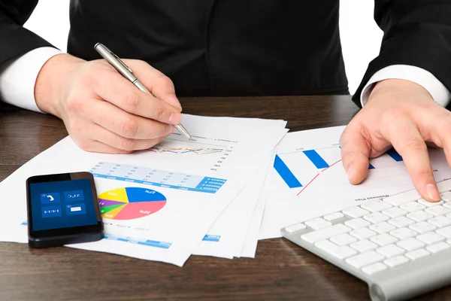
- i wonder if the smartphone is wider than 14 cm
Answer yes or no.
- no
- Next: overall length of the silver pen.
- approximately 14 cm
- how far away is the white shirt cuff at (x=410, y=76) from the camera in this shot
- approximately 92 cm
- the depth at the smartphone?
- approximately 71 cm
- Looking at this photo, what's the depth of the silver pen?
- approximately 86 cm
